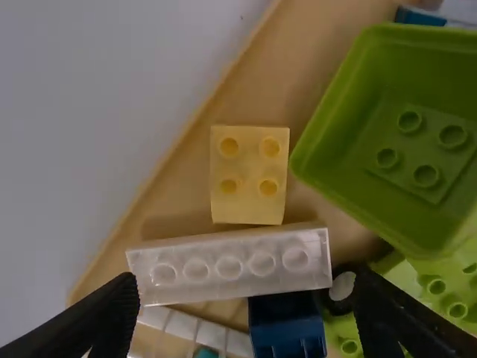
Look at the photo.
Compared with the dark blue brick near (287,328), the jaws are further to the left in the image.
Given the location of the dark blue brick near (287,328), the move that brings the pale yellow brick near (250,175) there in camera terms is 1.7 cm right, 6.8 cm down and 0.2 cm back.
The vertical direction in the picture that takes the pale yellow brick near (250,175) to the whitish long brick near (229,267) is down.
